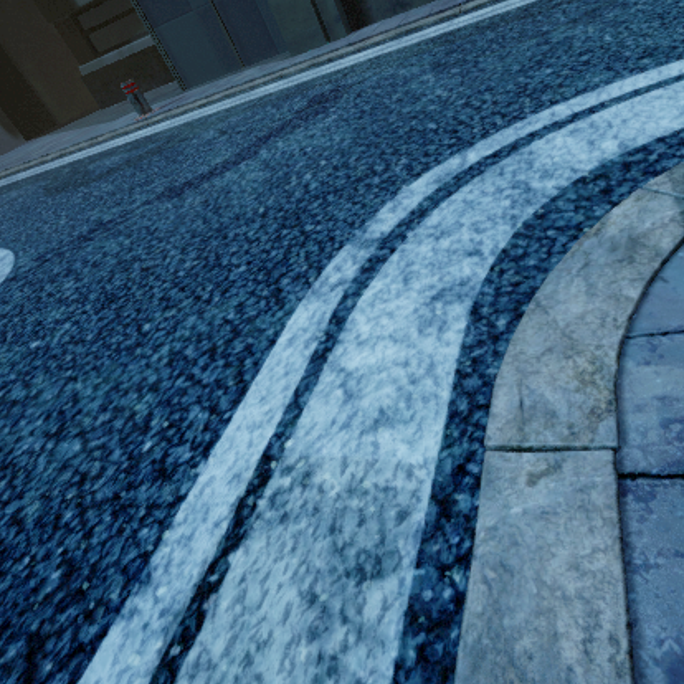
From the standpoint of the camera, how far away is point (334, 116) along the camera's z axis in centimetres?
417

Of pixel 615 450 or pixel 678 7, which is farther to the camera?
pixel 678 7

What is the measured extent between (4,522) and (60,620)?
565 millimetres

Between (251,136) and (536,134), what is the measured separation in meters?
3.05

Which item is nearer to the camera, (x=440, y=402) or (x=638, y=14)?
(x=440, y=402)

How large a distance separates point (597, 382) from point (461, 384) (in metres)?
0.37

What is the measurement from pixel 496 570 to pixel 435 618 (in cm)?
15

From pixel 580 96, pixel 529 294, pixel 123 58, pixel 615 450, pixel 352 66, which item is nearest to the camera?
pixel 615 450

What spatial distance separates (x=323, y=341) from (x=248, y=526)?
0.68m

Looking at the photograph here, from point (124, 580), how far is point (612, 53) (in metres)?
3.41

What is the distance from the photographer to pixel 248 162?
4.08 m

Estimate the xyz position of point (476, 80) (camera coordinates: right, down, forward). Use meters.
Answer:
(0.94, -1.83, 3.45)

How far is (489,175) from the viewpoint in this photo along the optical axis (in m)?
2.29

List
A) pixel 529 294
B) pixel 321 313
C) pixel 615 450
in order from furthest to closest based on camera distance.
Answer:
pixel 321 313
pixel 529 294
pixel 615 450

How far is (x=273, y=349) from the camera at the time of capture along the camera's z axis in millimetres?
1951

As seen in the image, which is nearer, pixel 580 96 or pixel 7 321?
pixel 580 96

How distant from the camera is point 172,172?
483 centimetres

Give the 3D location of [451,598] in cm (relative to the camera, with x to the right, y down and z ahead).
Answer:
(22, 50, 107)

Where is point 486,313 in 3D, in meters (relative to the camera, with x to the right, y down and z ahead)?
(0.47, -0.10, 1.65)

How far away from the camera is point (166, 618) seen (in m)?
1.30

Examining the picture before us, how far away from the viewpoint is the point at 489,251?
73.8 inches

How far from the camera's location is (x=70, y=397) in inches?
90.9

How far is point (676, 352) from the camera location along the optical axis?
1.21 meters
